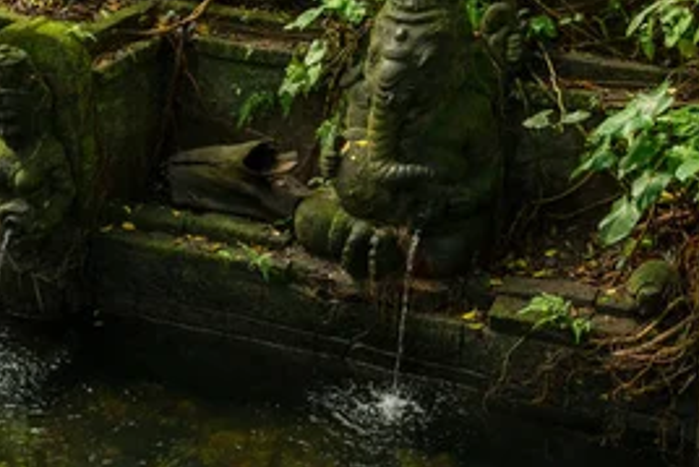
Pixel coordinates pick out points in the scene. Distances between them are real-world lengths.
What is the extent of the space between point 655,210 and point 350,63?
5.71 feet

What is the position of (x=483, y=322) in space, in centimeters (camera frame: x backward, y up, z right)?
(-724, -43, 65)

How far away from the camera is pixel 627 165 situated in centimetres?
690

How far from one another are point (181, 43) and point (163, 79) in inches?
9.3

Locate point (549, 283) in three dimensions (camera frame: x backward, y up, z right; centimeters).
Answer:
(-732, -24, 97)

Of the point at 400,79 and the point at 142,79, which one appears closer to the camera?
the point at 400,79

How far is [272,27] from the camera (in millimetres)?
8544

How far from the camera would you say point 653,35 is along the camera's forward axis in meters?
7.70

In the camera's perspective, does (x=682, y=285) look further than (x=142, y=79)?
No

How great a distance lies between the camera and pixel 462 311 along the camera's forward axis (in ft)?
24.0

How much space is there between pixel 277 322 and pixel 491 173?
1.34m

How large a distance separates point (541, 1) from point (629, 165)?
1643 millimetres

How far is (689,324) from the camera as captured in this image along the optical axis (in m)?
6.84

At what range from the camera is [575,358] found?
6.99 meters

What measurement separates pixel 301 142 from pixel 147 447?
7.58 ft

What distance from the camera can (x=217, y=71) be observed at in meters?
8.47

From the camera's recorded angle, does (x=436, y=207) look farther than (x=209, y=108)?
No

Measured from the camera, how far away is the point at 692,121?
6899mm

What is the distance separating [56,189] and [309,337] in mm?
1492

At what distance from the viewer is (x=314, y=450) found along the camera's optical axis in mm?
6789

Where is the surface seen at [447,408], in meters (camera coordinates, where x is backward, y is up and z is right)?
(-7.18, -0.84, 0.47)
